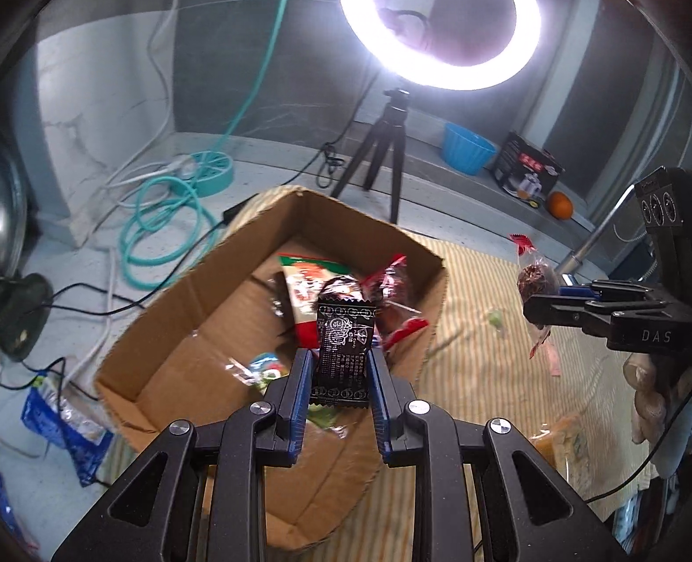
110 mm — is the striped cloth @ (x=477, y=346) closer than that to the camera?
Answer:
no
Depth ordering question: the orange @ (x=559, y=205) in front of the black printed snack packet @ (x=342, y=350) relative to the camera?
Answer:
no
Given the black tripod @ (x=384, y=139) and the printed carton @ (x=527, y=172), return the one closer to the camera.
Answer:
the black tripod
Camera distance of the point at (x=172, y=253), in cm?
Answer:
roughly 28.4 cm
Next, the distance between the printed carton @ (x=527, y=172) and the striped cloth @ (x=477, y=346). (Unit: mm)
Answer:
roughly 385 mm
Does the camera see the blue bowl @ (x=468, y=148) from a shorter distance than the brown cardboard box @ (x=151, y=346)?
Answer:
no
